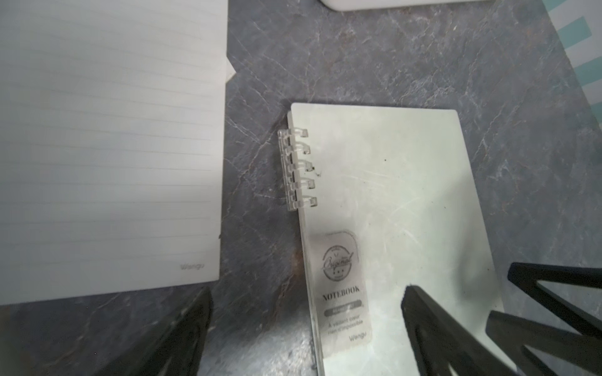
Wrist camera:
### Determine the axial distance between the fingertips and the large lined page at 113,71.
5.7 centimeters

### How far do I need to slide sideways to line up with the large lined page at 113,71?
9.6 centimeters to the left

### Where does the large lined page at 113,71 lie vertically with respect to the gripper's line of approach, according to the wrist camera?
8.7 centimeters up

